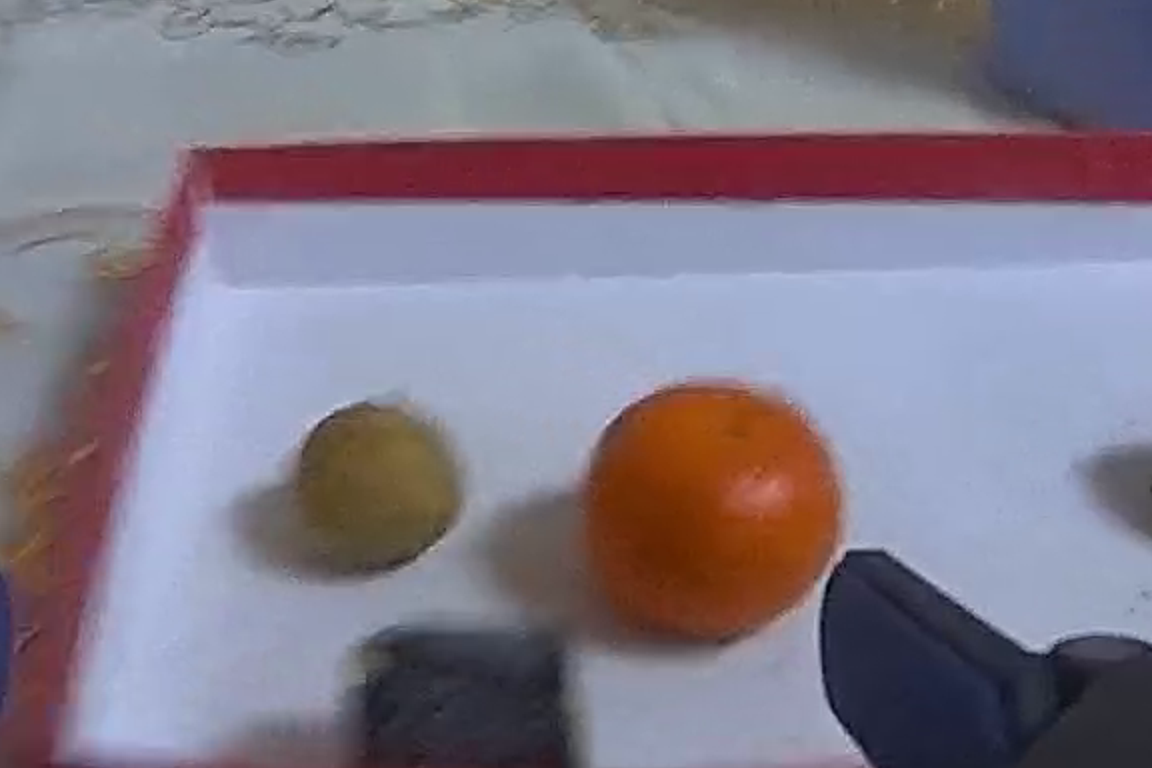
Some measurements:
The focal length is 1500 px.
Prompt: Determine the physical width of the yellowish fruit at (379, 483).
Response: 2.7 cm

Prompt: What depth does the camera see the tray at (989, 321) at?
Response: 31.8 cm

